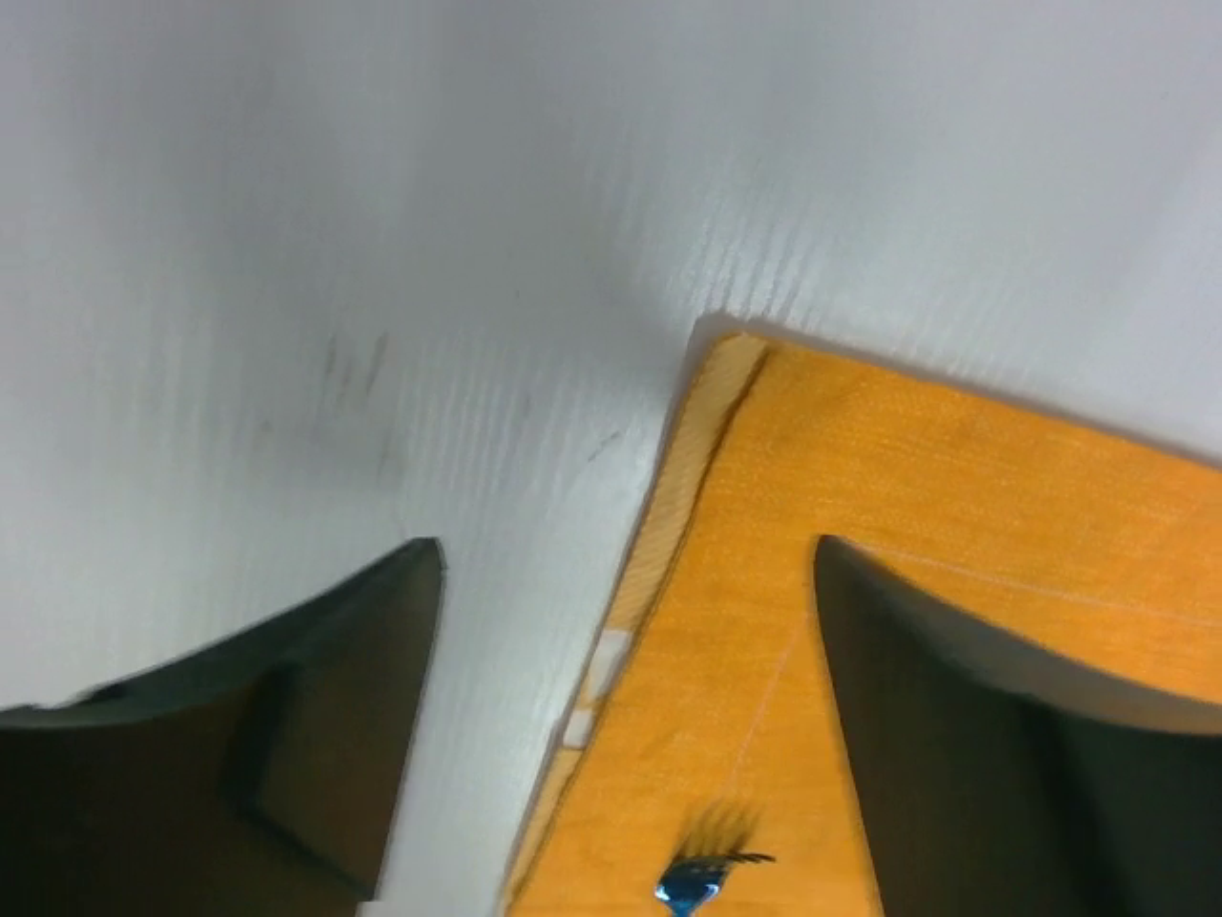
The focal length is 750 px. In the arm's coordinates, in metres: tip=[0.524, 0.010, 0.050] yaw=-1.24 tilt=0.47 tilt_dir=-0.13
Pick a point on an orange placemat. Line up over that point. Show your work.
Orange placemat: pixel (1075, 535)
Going straight down, the gripper lands at: (602, 497)
Gap right in the image ≈ 0.131 m
Gap up in the image ≈ -0.027 m
Image right, in the arm's axes = (cos(yaw), sin(yaw)) = (cos(-1.24), sin(-1.24)) = (0.325, -0.946)
Image up, in the arm's axes = (-sin(yaw), cos(yaw)) = (0.946, 0.325)
Move = gap right * image right + gap up * image up = 0.131 * (0.325, -0.946) + (-0.027) * (0.946, 0.325) = (0.017, -0.133) m
Goal = tip + move = (0.524, 0.010) + (0.017, -0.133) = (0.541, -0.123) m
Distance to move = sqrt(0.017^2 + (-0.133)^2) = 0.134 m
Already lined up (within 0.02 m)? 0.134 >= 0.02, so no
